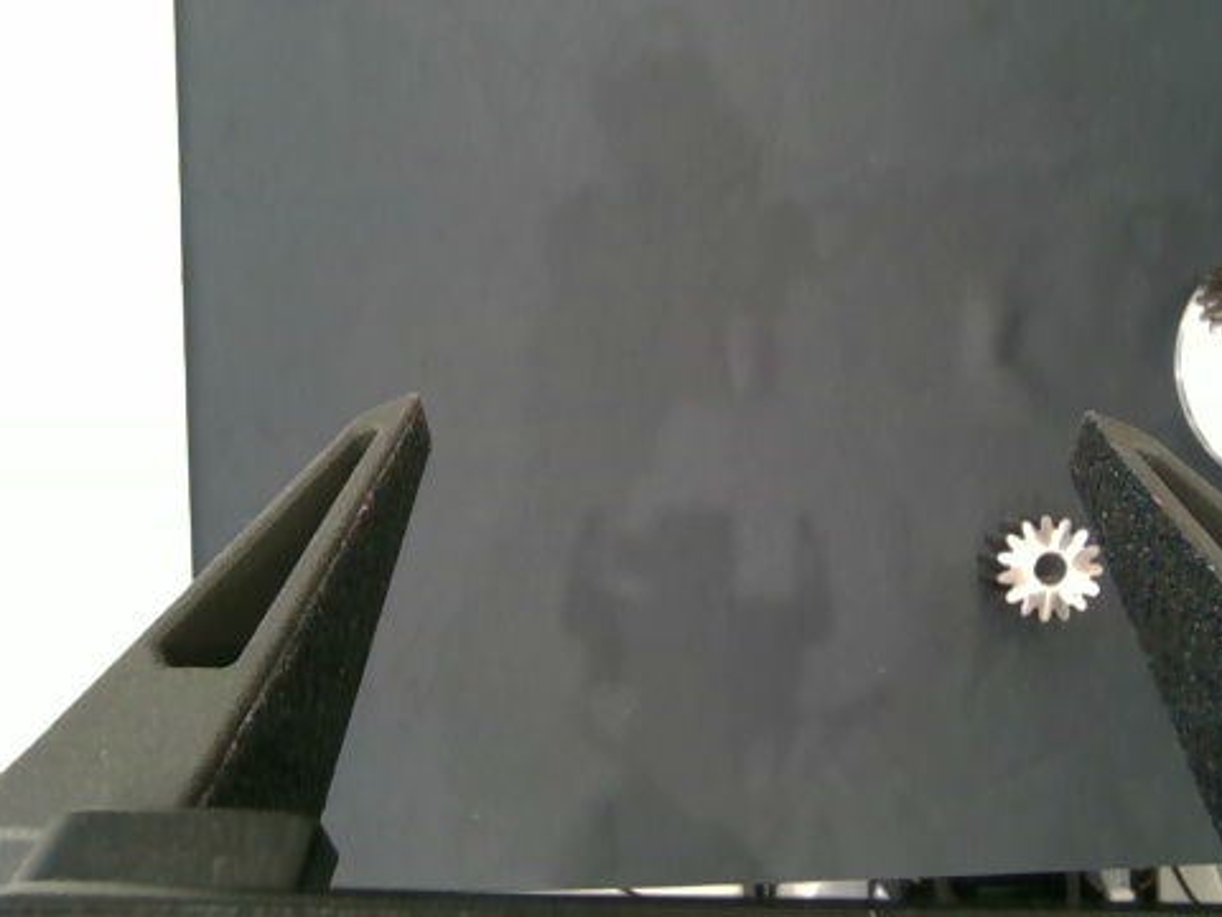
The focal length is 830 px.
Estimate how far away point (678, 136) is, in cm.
43.7
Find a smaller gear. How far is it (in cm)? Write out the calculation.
Pixel: (1047, 576)
Edge pixels: (1041, 620), (1054, 524)
Size in the image = sqrt((1054 - 1041)**2 + (620 - 524)**2) = 97 px
Actual size ~ 4.8 cm
Depth = focal length * actual size / size in the image = 830 * 4.8 / 97 = 41.1 cm
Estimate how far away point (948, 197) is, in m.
0.43
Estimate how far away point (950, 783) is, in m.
0.42
